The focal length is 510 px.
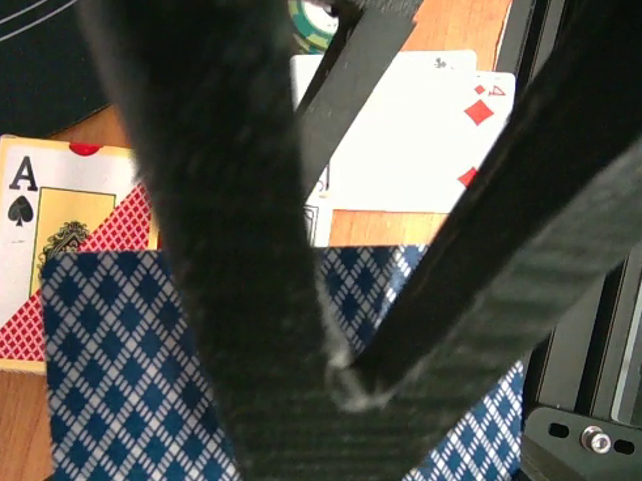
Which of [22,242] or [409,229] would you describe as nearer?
[22,242]

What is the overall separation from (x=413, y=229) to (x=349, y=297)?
7.05 inches

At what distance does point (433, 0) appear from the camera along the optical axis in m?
0.25

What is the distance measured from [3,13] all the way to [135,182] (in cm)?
9.8

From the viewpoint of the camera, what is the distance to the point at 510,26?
25.8 cm

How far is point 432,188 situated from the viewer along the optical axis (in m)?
0.24

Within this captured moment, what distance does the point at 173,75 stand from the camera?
3.1 centimetres

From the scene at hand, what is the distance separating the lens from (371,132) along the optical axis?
237 millimetres

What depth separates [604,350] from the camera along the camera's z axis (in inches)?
9.90

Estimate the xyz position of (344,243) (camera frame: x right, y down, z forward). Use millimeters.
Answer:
(11, 2, 235)

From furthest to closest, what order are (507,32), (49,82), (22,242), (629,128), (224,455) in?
(507,32) > (49,82) > (22,242) > (224,455) > (629,128)

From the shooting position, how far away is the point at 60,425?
5.4 cm

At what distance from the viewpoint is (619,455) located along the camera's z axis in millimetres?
237

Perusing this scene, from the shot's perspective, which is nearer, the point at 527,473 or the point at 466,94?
the point at 527,473

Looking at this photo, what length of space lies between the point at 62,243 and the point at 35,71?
0.08 m

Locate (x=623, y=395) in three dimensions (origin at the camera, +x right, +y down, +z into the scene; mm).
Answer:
(150, 77, 249)

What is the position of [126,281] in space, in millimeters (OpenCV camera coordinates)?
(-22, 5, 58)

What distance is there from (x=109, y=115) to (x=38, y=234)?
0.203ft

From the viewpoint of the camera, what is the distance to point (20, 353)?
0.19 m

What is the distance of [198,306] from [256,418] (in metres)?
0.01

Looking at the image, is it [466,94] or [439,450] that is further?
[466,94]

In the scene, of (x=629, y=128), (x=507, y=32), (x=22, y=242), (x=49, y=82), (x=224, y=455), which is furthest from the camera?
(x=507, y=32)

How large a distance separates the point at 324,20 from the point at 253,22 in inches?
8.45
